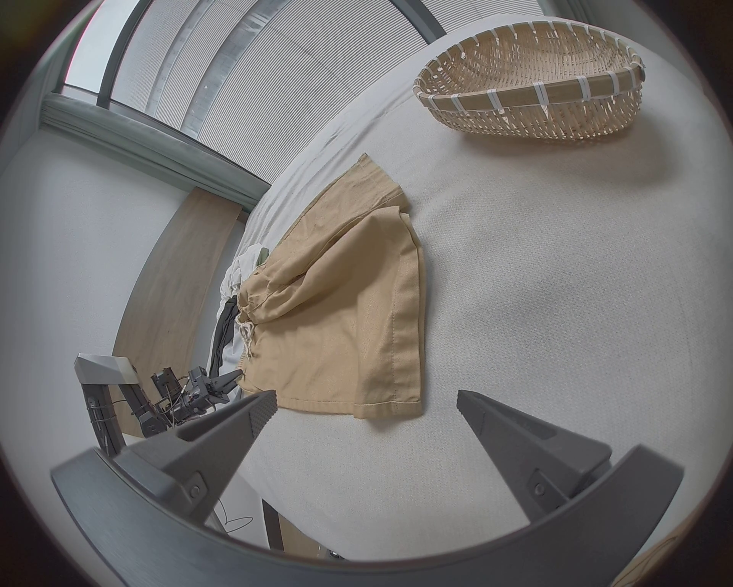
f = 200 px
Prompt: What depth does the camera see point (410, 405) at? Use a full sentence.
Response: Point (410, 405) has a depth from the camera of 136 millimetres.

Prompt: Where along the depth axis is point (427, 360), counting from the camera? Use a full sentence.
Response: Seen from the camera, point (427, 360) lies at a depth of 147 millimetres.

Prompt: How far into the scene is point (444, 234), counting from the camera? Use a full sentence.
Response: Point (444, 234) sits 169 millimetres from the camera.

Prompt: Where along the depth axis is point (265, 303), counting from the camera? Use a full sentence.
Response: Point (265, 303) lies at roughly 310 millimetres from the camera.

